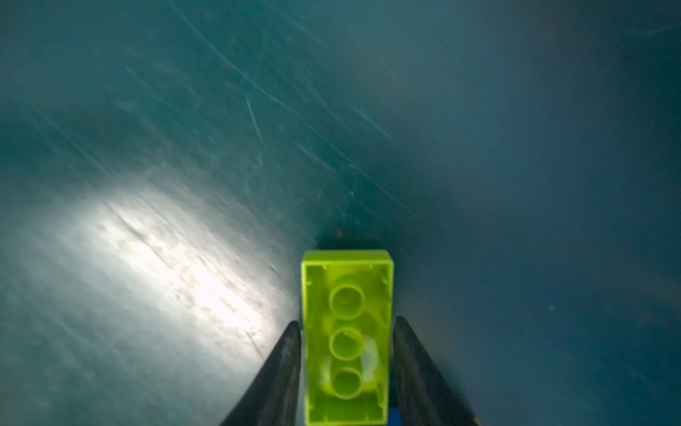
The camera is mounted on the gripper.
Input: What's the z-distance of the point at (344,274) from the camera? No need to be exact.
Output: Approximately 0.09 meters
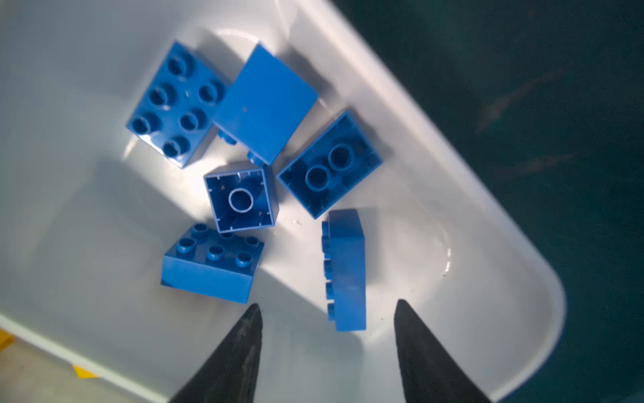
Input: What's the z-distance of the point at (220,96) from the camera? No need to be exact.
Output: Approximately 0.11 meters
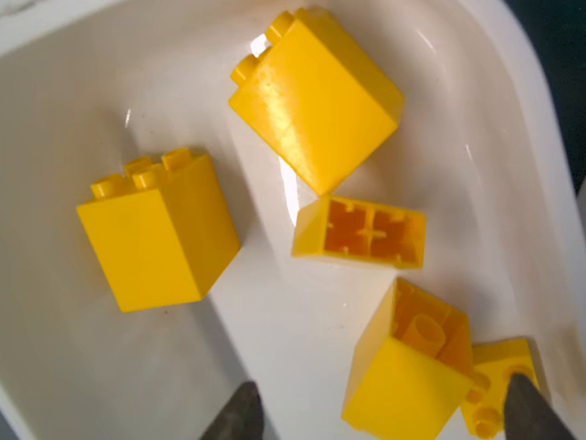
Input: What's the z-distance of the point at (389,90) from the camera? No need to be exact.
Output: Approximately 0.13 meters
